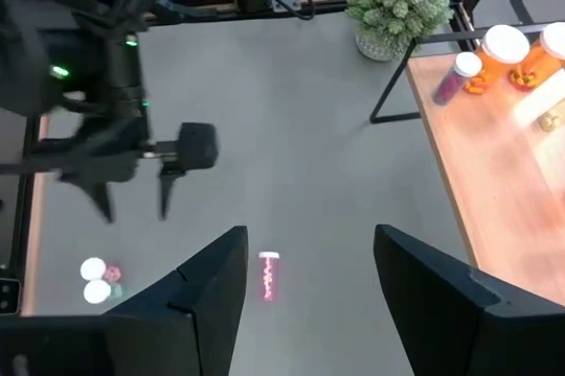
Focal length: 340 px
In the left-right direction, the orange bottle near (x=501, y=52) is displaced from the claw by 20.7 cm right.
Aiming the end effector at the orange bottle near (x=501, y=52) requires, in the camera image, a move up.
